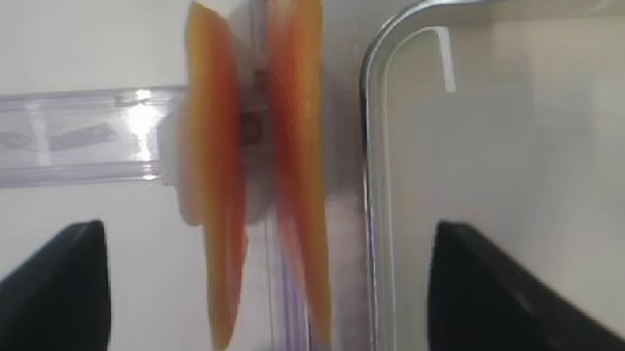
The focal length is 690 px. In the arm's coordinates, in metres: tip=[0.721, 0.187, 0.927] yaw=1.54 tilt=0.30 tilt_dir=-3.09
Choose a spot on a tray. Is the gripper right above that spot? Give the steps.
Tray: pixel (542, 117)
Where the gripper would land: (274, 139)
Gap right in the picture: about 0.100 m
Gap up in the picture: about 0.007 m
Picture right, in the arm's axes = (cos(yaw), sin(yaw)) = (cos(1.54), sin(1.54)) = (0.031, 1.000)
Picture up, in the arm's axes = (-sin(yaw), cos(yaw)) = (-1.000, 0.031)
Move = gap right * picture right + gap up * picture up = 0.100 * (0.031, 1.000) + 0.007 * (-1.000, 0.031) = (-0.004, 0.100) m
Target = tip + move = (0.721, 0.187) + (-0.004, 0.100) = (0.717, 0.287) m
Distance to move = sqrt((-0.004)^2 + 0.100^2) = 0.100 m
Lined up (within 0.02 m)? 0.100 >= 0.02, so no
